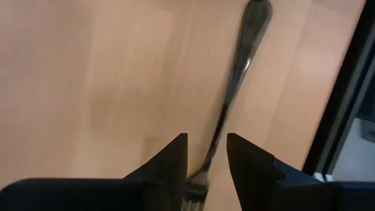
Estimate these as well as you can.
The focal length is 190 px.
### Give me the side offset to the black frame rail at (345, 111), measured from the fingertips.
Right: 13.4cm.

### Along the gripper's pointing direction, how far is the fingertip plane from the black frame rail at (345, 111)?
6.6cm.

